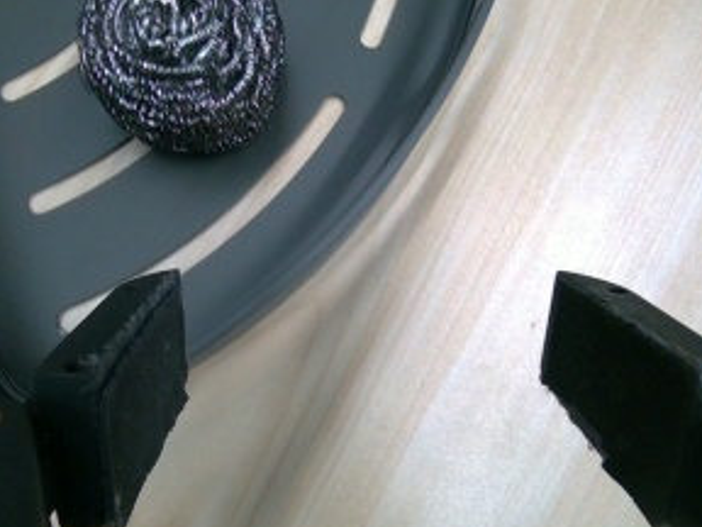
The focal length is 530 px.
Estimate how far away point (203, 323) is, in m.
0.169
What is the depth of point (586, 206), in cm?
17.9
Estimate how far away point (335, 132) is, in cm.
17.8
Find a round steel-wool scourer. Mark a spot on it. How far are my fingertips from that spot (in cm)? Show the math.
Where the fingertips would meet: pixel (364, 306), depth: about 11.4 cm
Round steel-wool scourer: pixel (181, 35), depth: about 13.8 cm
Ahead = object depth - fingertip depth = 13.8 - 11.4 = 2.4 cm
Right of the fingertips: about -4.6 cm
Down from the fingertips: about -6.9 cm
Total distance = sqrt(ahead^2 + right^2 + down^2) = sqrt(2.4^2 + (-4.6)^2 + (-6.9)^2) = 8.6 cm
